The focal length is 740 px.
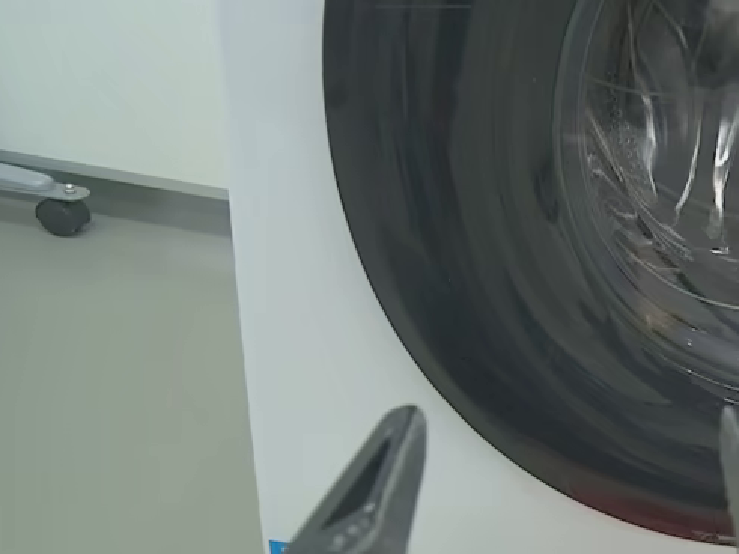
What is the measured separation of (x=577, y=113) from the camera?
0.35 metres

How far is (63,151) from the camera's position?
50.78 inches

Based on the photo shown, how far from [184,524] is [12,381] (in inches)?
11.86

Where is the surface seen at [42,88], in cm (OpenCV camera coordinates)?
(-45.0, -25.9, 124.7)

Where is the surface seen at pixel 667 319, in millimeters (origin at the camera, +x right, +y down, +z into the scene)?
(160, 21, 382)

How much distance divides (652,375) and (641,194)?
0.10 metres

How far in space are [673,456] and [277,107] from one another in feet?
0.89

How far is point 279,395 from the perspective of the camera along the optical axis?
17.78 inches

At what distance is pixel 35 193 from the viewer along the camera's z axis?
1263 mm

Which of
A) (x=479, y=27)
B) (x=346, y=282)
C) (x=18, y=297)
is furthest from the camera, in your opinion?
(x=18, y=297)

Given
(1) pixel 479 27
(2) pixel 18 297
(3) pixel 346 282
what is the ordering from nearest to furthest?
1. (1) pixel 479 27
2. (3) pixel 346 282
3. (2) pixel 18 297

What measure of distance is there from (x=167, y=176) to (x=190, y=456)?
22.71 inches

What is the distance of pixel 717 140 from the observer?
0.37 m

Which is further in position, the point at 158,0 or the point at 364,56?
the point at 158,0

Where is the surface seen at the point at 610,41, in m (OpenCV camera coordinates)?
(0.108, -0.108, 0.339)

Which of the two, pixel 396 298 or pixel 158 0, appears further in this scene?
pixel 158 0

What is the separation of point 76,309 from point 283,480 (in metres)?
0.65

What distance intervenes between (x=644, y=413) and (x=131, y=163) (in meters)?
1.04

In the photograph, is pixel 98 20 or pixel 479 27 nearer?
pixel 479 27

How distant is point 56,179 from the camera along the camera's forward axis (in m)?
1.32

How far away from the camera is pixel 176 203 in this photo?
4.170 feet

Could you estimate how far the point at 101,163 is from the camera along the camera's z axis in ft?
4.21

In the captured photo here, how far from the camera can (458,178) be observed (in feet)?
1.16
